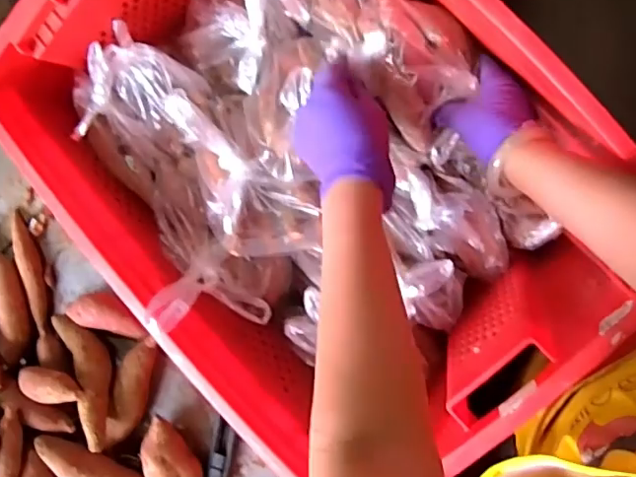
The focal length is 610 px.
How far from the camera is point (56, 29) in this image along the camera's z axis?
56.9cm

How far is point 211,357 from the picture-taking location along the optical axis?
0.577m

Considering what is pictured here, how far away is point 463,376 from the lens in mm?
555

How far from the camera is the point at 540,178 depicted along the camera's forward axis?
0.470 m

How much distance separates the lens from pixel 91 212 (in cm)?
59.7

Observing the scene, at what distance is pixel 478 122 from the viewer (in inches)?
20.40
